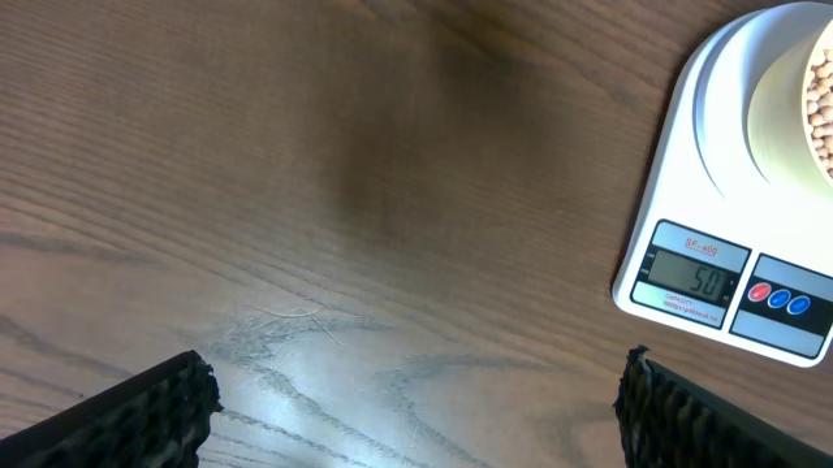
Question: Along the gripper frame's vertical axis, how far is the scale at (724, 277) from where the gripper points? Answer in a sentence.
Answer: You'd move 69 millimetres down.

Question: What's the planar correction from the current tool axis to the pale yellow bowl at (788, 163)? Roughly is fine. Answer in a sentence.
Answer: Correction is 203 millimetres right and 6 millimetres up.

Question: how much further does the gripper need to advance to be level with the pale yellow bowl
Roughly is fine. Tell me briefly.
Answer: 154 millimetres along the approach axis.

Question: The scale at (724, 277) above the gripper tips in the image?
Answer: Yep.

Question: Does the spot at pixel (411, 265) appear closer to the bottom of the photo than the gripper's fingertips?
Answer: Nope.

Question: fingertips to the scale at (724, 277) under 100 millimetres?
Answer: nope

